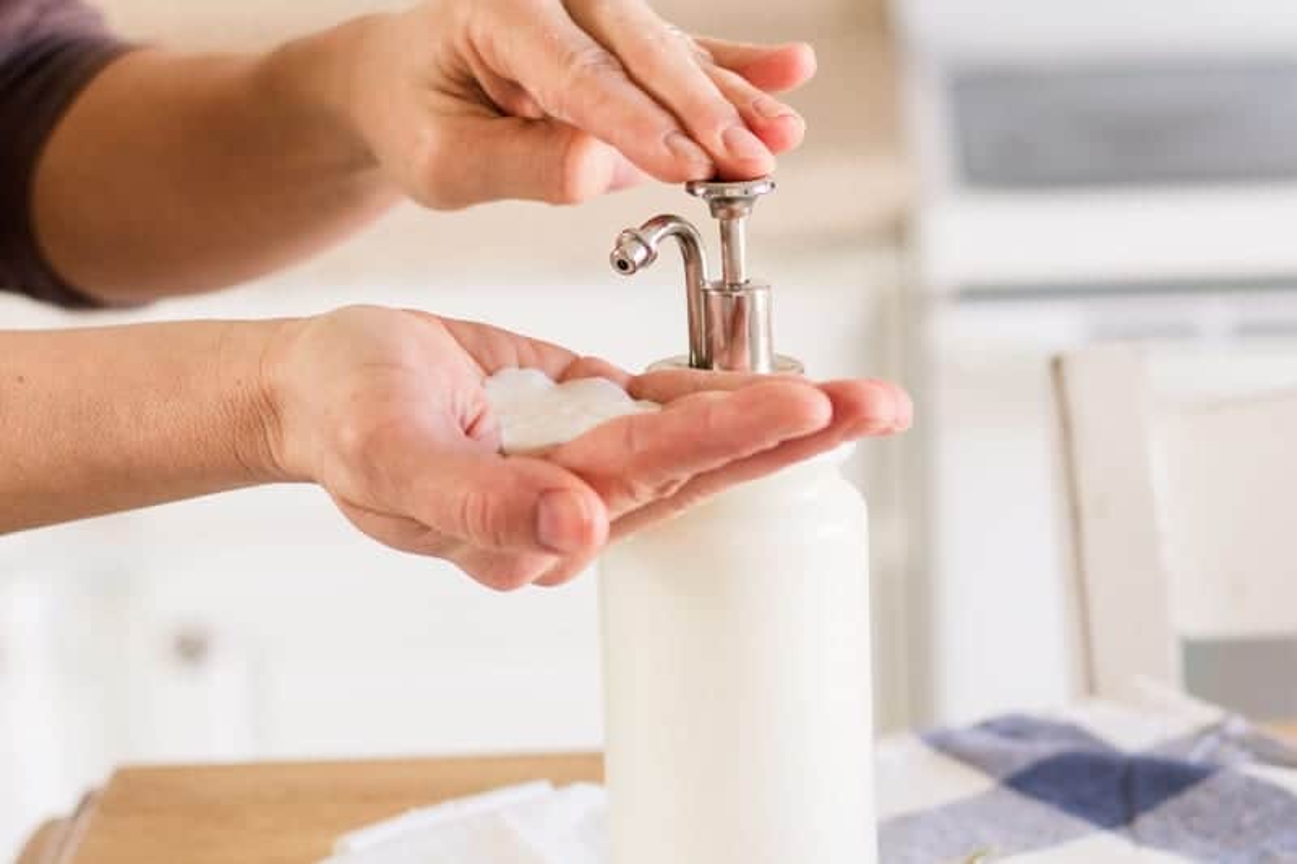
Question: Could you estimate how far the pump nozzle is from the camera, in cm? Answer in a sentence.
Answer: The pump nozzle lies at roughly 71.5 cm from the camera.

